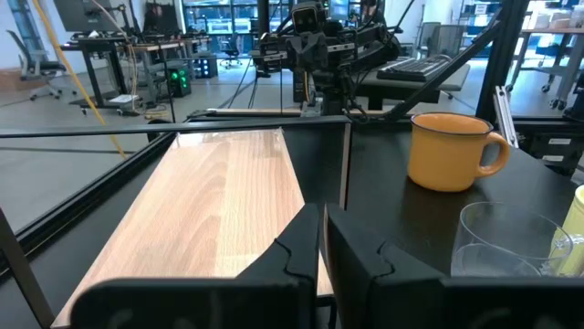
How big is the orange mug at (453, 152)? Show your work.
True span ≈ 13.8 cm
Edges: (411, 149), (508, 157)
Span in pixels = √((508 - 411)² + (157 - 149)²) = 97 px
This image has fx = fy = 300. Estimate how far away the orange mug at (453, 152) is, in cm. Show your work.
Depth = focal length · true span / span in pixels = 300 · 13.8 / 97 = 42.7 cm
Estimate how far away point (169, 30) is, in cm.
381.1
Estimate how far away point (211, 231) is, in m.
0.29
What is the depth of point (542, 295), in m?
0.04
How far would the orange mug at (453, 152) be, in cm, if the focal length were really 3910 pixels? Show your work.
Depth = focal length · true span / span in pixels = 3910 · 13.8 / 97 = 556.3 cm
